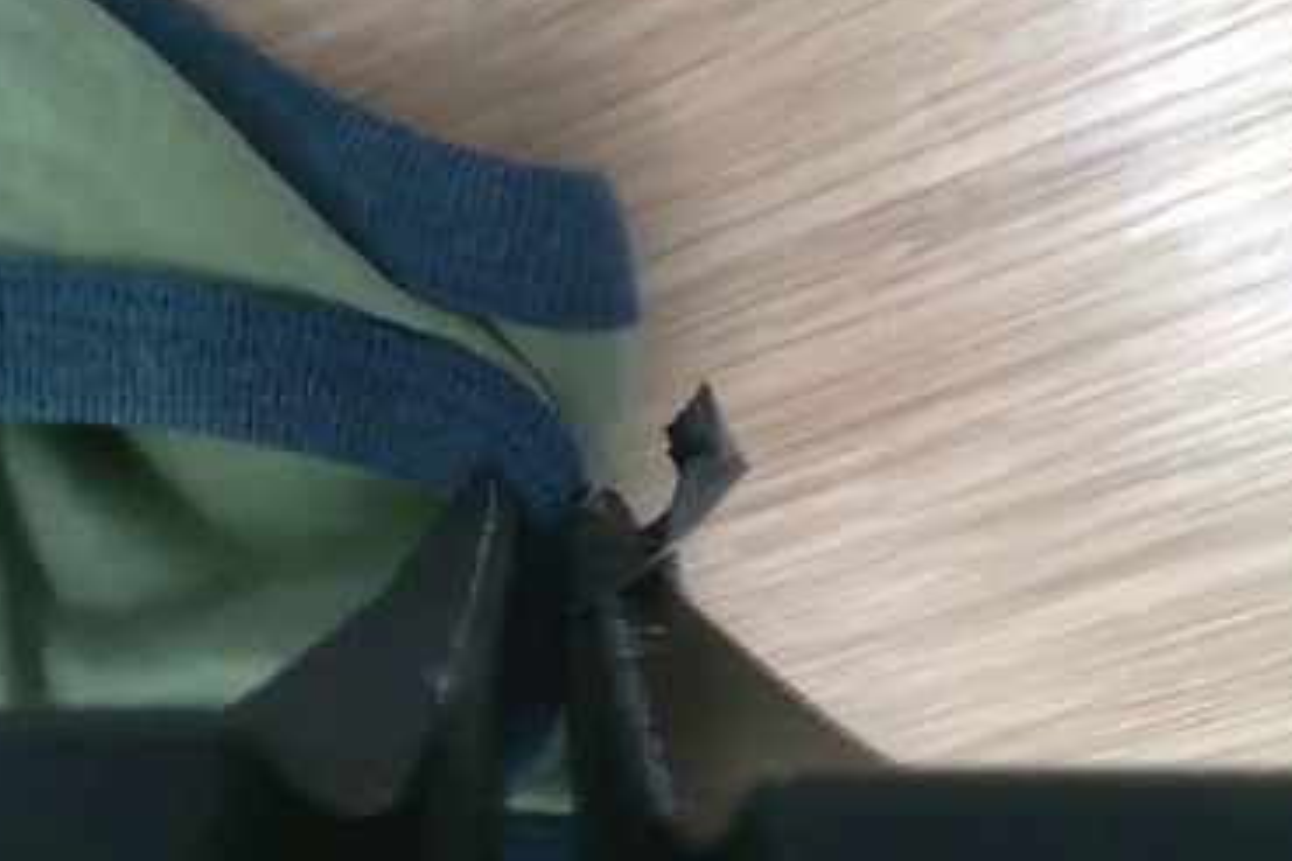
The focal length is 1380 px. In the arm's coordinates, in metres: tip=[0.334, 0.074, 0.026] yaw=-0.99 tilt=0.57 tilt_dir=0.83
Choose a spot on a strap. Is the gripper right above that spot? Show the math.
Strap: at (495, 236)
Where the gripper would land: (560, 481)
Offset right in the picture: about -0.005 m
Offset up in the picture: about 0.032 m
Picture right, in the arm's axes = (cos(yaw), sin(yaw)) = (cos(-0.99), sin(-0.99)) = (0.549, -0.836)
Picture up, in the arm's axes = (-sin(yaw), cos(yaw)) = (0.836, 0.549)
Move = offset right * picture right + offset up * picture up = -0.005 * (0.549, -0.836) + 0.032 * (0.836, 0.549) = (0.024, 0.022) m
New position = tip + move = (0.334, 0.074) + (0.024, 0.022) = (0.358, 0.096) m
Distance to move = sqrt(0.024^2 + 0.022^2) = 0.033 m
Lined up (within 0.02 m)? 0.033 >= 0.02, so no
